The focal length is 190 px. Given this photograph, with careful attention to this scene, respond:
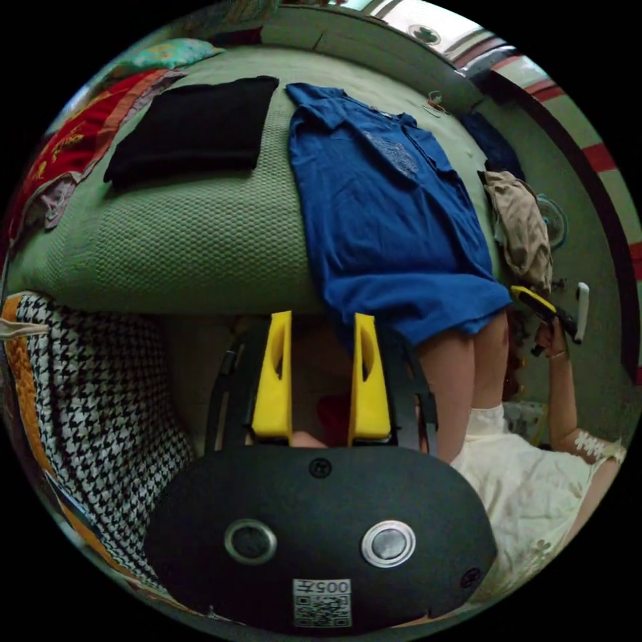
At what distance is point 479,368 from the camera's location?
0.315m

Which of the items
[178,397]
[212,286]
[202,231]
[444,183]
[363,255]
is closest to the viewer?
[202,231]

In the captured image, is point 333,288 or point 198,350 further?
point 198,350

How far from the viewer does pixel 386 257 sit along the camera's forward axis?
12.54 inches

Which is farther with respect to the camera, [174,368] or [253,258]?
[174,368]

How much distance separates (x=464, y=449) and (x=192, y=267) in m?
0.691

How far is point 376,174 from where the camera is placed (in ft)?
1.001

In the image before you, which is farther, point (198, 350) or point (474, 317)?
point (198, 350)

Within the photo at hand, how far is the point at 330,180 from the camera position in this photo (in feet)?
0.905

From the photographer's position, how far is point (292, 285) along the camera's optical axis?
0.302m

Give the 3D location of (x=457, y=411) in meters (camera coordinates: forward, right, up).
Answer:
(0.234, 0.213, -0.137)

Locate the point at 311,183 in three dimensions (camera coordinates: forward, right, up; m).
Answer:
(0.263, -0.022, 0.241)

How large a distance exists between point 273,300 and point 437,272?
353mm

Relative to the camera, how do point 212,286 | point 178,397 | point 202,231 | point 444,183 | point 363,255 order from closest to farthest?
point 202,231 < point 212,286 < point 363,255 < point 444,183 < point 178,397

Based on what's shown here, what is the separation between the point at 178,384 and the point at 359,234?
85.3 centimetres

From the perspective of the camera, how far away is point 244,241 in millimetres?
241

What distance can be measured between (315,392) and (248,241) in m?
0.762

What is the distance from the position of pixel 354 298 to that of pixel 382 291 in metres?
0.045

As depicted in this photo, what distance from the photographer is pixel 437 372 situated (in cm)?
23.6

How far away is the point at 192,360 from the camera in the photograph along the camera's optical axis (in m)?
0.651

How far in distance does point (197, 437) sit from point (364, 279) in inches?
36.06

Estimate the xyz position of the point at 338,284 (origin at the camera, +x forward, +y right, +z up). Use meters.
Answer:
(0.295, 0.022, 0.066)

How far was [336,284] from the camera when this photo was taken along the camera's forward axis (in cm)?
29.5
